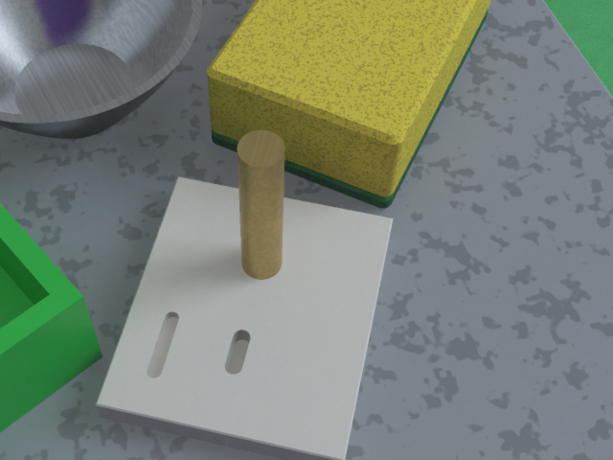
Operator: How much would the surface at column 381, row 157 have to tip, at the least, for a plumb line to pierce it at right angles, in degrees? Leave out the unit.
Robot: 90
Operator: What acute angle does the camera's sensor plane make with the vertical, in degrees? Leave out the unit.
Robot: 56
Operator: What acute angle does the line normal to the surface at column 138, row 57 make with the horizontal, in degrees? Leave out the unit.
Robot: 37
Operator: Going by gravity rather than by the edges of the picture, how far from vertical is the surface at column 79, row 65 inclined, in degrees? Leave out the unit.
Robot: 90
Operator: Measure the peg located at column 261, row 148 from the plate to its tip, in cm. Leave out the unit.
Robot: 6
